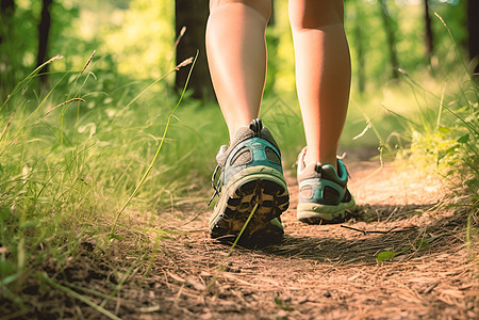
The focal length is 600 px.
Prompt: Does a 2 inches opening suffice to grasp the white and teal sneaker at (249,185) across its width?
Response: no

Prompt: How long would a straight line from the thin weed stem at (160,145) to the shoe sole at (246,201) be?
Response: 5.8 inches

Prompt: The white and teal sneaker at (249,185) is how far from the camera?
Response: 32.4 inches

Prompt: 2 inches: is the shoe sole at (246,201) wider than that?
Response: yes

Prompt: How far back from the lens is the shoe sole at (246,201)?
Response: 32.9 inches

